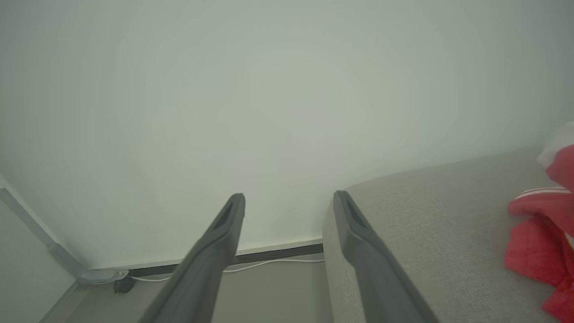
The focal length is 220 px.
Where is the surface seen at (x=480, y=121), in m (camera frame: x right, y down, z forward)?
(0.476, -0.139, 0.525)

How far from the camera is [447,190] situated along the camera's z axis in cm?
34.8

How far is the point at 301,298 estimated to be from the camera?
2.104 ft

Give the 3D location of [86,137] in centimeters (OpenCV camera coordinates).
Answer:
(-53.6, -10.8, 58.0)

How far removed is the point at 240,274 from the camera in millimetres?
767

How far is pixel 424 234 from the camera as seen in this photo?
290 mm

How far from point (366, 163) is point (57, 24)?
0.78 meters

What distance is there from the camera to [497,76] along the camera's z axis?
471 millimetres

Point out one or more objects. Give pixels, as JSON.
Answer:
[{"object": "clothing", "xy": [537, 238]}]

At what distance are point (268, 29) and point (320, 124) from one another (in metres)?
0.23

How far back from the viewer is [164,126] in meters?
0.56

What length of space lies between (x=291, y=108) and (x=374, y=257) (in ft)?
1.62

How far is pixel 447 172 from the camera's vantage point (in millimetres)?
400

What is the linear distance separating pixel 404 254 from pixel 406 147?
377mm

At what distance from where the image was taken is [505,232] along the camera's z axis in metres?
0.25

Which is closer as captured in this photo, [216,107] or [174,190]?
[216,107]

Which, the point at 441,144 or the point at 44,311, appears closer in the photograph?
the point at 441,144

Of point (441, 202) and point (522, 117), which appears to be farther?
point (522, 117)
